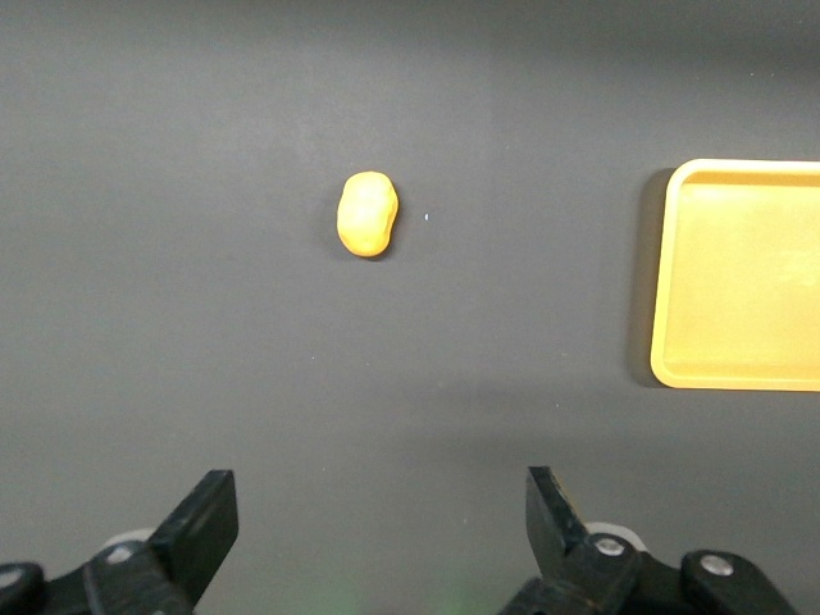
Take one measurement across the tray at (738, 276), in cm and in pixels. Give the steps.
True size ≈ 26.3 cm
Opposite edges: (735, 160), (735, 388)
Size in pixels = 388 - 160 = 228 px
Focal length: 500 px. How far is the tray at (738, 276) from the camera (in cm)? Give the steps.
Distance from the camera = focal length · true size / size in pixels = 500 · 26.3 / 228 = 57.7 cm
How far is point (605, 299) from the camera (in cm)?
59.7
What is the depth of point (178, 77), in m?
0.567
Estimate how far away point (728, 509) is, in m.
0.633
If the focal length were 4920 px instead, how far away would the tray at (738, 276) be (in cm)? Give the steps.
Distance from the camera = focal length · true size / size in pixels = 4920 · 26.3 / 228 = 567.5 cm
